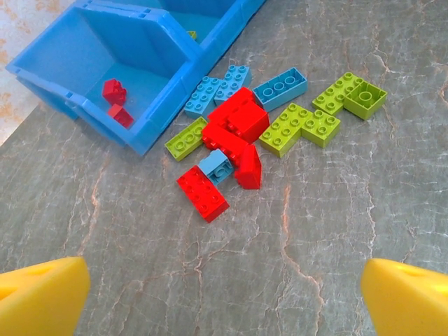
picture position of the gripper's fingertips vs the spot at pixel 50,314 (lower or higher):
higher
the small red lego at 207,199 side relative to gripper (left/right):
left
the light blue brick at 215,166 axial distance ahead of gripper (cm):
21.4
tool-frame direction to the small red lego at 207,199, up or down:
down
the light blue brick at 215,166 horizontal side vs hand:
left
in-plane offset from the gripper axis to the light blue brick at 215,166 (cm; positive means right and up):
[-1.1, -6.2]
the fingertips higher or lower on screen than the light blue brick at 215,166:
lower
